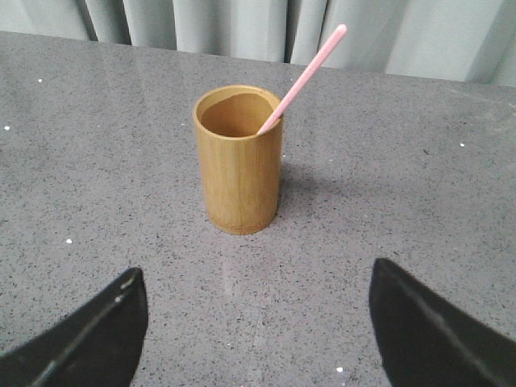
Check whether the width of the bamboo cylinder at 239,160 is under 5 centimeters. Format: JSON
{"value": false}

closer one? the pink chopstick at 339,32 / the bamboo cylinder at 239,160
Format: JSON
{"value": "pink chopstick"}

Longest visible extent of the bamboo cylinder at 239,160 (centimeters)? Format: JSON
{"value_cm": 14.7}

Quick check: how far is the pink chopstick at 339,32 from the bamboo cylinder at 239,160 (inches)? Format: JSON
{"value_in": 4.9}

